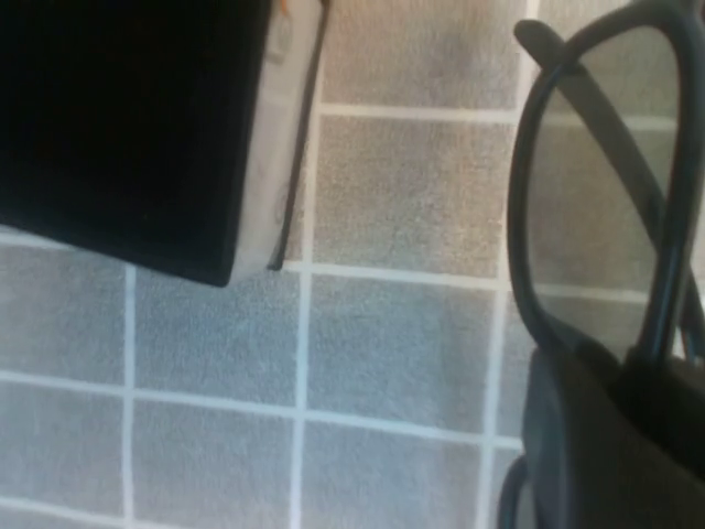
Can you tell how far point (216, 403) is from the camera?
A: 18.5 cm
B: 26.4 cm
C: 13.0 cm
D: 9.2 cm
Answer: A
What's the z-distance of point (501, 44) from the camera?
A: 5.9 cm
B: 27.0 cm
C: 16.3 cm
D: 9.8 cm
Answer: C
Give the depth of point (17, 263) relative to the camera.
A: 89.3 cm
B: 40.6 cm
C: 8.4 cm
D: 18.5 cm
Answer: D
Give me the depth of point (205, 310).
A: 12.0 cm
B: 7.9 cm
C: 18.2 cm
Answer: C
